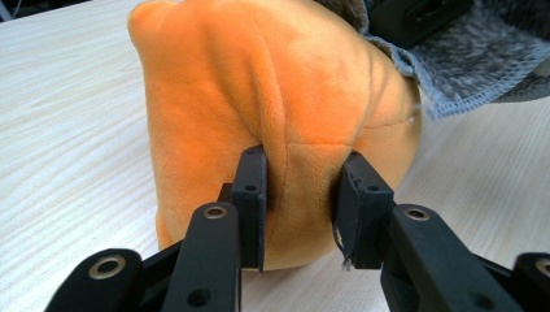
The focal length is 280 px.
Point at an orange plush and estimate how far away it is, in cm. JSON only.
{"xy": [266, 74], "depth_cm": 10.0}
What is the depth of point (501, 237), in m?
0.16
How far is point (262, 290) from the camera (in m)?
0.14
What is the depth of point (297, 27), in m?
0.10
